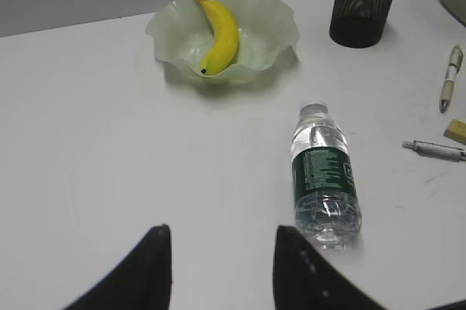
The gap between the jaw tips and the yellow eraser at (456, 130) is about 43.2 cm.
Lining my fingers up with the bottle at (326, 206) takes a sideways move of 9.7 cm right.
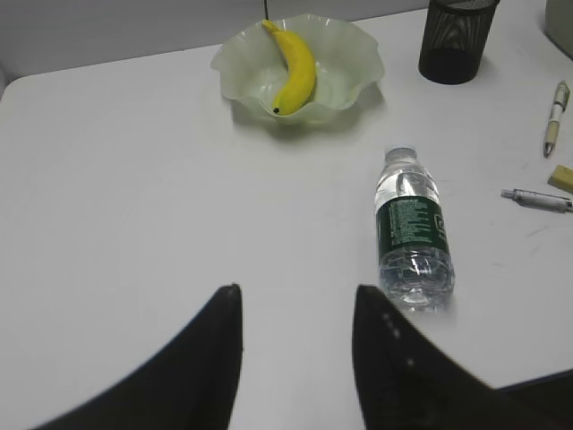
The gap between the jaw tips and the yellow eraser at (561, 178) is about 43.1 cm.
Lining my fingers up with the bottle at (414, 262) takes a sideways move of 9.7 cm right.
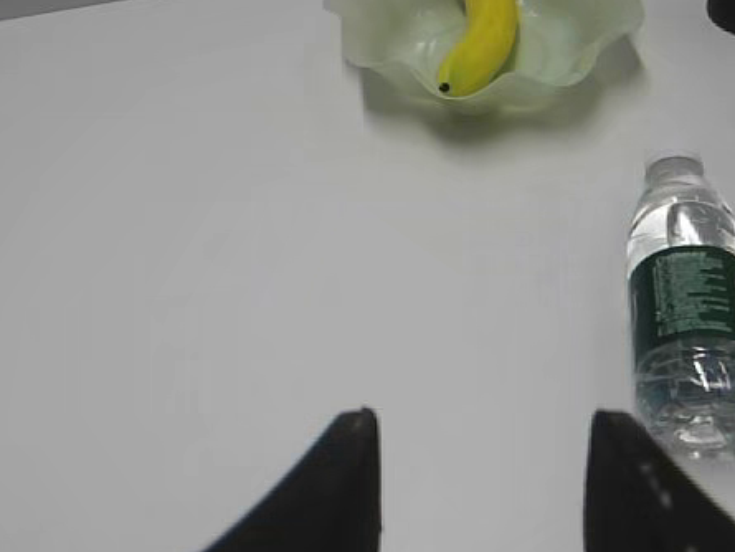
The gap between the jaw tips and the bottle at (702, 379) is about 25.0 cm.
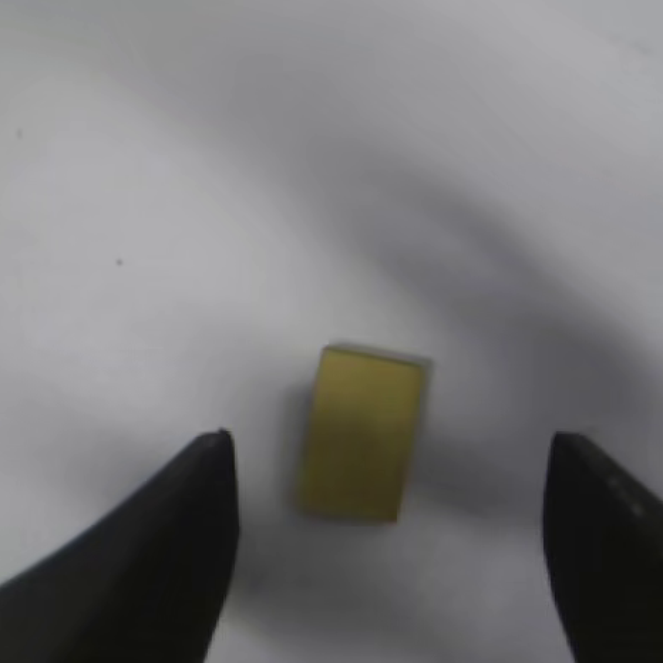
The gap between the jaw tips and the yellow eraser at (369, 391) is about 2.6 cm.
